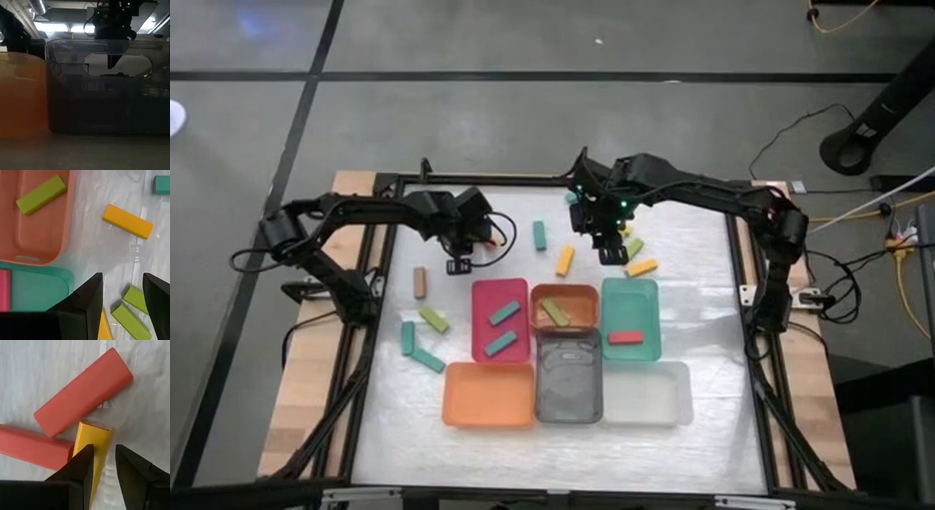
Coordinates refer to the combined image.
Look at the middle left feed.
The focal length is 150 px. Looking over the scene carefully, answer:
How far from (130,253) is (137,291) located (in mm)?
63

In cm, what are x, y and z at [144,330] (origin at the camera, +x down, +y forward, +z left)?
(12.5, 24.0, -9.8)

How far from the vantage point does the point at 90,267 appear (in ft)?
0.849

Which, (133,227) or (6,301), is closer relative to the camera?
(133,227)

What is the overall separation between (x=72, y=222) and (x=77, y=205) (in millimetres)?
28

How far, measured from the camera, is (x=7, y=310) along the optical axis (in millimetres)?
272

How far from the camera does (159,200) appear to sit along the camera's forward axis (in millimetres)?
231

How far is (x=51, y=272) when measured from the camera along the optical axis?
243mm

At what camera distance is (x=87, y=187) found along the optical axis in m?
0.247

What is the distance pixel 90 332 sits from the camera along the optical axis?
66 mm

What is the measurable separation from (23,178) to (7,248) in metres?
0.113

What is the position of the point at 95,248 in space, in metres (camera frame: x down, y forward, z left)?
(-0.011, 0.254, -0.018)

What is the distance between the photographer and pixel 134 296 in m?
0.238

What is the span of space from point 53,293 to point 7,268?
3.23 inches

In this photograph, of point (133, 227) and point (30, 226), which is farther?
point (30, 226)

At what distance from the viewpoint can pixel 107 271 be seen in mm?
255

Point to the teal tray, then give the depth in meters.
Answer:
[45,279], 0.271 meters
